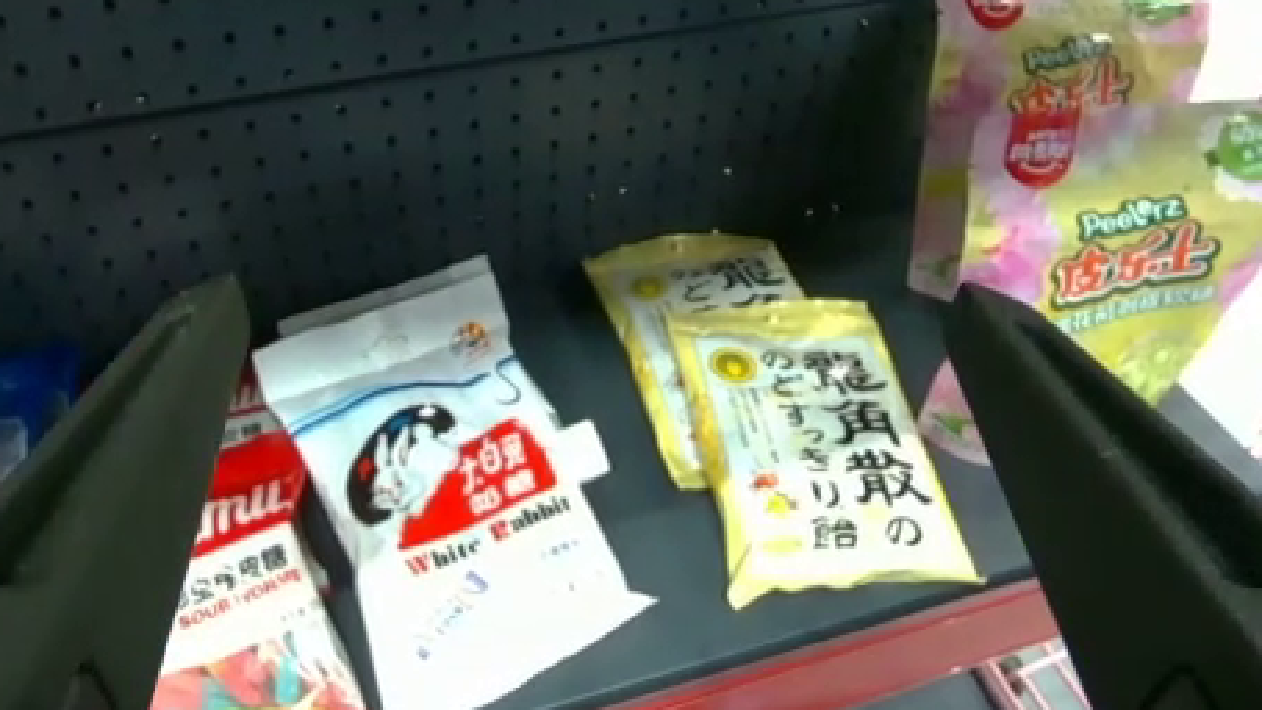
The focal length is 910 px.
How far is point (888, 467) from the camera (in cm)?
49.3
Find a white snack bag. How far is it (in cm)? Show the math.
Position in the image: (409, 406)
Endpoints: (350, 319), (526, 681)
Apparent size = sqrt((526 - 350)^2 + (681 - 319)^2) = 403 px
Real size: about 20.9 cm
Depth = focal length * real size / apparent size = 910 * 20.9 / 403 = 47.2 cm
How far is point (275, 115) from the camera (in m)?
0.480
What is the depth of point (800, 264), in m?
0.615
